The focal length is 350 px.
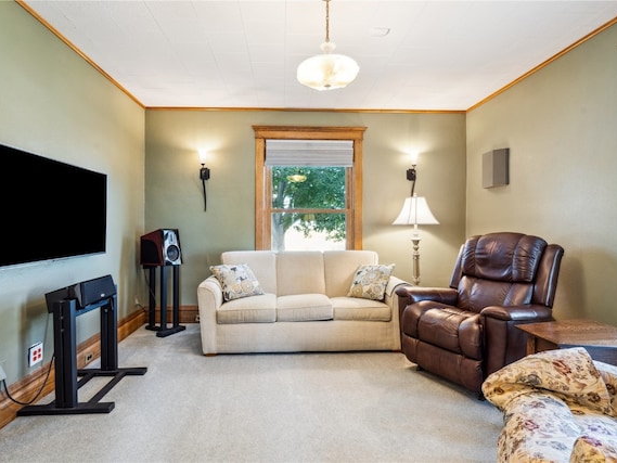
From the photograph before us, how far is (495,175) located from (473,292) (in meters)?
1.37

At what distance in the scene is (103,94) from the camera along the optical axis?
10.2ft

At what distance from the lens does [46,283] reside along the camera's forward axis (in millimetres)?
2325

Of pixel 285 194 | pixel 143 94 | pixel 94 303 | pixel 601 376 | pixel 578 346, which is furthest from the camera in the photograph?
pixel 285 194

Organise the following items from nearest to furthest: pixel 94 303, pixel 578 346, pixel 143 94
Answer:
1. pixel 578 346
2. pixel 94 303
3. pixel 143 94

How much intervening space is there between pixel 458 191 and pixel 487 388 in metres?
3.40

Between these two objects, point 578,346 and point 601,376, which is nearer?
point 601,376

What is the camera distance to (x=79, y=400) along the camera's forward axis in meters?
2.24

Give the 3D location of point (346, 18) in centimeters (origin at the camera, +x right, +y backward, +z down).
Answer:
(25, -235, -143)

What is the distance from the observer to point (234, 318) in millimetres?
3113

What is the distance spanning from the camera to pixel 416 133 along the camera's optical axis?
14.2 feet

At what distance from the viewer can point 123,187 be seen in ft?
11.5

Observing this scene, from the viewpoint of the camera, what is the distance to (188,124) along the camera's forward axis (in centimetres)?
409

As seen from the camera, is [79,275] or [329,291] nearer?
[79,275]

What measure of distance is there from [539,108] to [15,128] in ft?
13.1

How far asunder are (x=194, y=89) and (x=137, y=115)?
0.85 meters

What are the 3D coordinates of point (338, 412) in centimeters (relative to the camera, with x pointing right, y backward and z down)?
(18, -218, 112)

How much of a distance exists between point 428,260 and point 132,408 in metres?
3.46

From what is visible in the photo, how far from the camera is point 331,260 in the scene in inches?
154

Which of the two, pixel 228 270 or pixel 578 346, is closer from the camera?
pixel 578 346

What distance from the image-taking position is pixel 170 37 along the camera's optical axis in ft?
8.29

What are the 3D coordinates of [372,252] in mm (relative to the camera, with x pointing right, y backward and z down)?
(728, -4046, 236)

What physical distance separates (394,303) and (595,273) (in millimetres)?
1482
